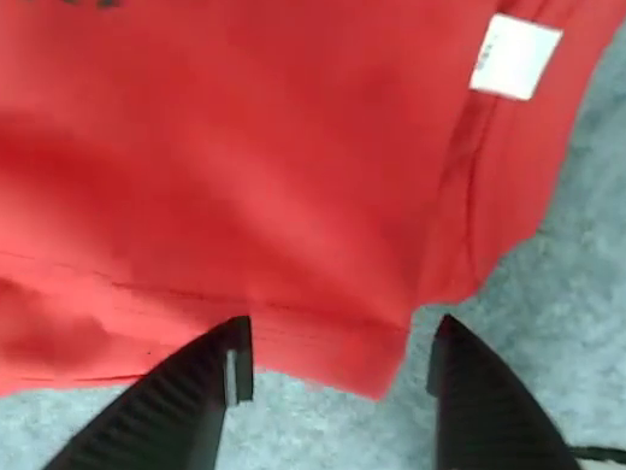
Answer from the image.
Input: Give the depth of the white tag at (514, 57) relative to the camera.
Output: 123 mm
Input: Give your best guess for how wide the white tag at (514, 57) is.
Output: 16 mm
